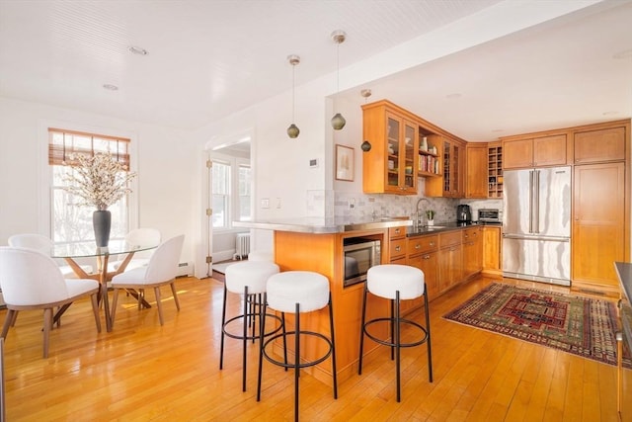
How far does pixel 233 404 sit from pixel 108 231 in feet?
7.76

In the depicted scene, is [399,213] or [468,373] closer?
[468,373]

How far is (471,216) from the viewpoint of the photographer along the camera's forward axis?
5.70 meters

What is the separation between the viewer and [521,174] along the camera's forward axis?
462cm

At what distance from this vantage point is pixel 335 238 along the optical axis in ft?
6.28

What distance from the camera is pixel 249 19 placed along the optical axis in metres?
1.97

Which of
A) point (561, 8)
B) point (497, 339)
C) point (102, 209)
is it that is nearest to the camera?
point (561, 8)

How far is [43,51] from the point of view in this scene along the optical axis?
92.8 inches

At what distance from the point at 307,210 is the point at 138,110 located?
278cm

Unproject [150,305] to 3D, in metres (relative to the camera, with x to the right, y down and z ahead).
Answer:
(-1.96, 1.12, 3.39)

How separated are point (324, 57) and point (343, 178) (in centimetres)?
116

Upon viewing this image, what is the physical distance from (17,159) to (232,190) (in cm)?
313

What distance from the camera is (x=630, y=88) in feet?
9.44

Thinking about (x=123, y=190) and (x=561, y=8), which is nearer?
(x=561, y=8)

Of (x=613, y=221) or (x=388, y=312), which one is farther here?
(x=613, y=221)

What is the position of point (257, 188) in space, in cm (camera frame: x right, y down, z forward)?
(-75, -29, 365)

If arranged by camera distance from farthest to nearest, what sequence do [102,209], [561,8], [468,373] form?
[102,209] > [468,373] > [561,8]

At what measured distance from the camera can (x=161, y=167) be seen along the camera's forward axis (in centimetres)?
461

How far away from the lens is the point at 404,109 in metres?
3.47

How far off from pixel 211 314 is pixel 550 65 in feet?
13.2

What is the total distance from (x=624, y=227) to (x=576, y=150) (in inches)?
48.2

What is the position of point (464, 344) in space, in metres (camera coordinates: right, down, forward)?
(1.30, 1.16, 2.49)

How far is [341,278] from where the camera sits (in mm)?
1961
